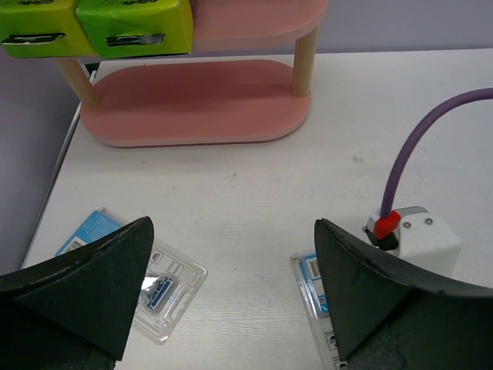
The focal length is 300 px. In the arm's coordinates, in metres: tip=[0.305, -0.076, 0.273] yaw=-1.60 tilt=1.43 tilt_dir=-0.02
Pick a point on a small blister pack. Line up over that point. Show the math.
Small blister pack: at (173, 279)
Spot straight below the gripper: (250, 313)
Offset right in the picture ≈ -0.100 m
Offset up in the picture ≈ 0.040 m
Picture right, in the arm's axes = (cos(yaw), sin(yaw)) = (cos(-1.60), sin(-1.60)) = (-0.029, -1.000)
Picture up, in the arm's axes = (-sin(yaw), cos(yaw)) = (1.000, -0.029)
Move = offset right × picture right + offset up × picture up = -0.100 × (-0.029, -1.000) + 0.040 × (1.000, -0.029) = (0.043, 0.099) m
Target = tip + move = (0.305, -0.076) + (0.043, 0.099) = (0.348, 0.023) m
Length of the move = √(0.043² + 0.099²) = 0.108 m
Lined up to begin with (within 0.02 m)? 0.108 ≥ 0.02, so no
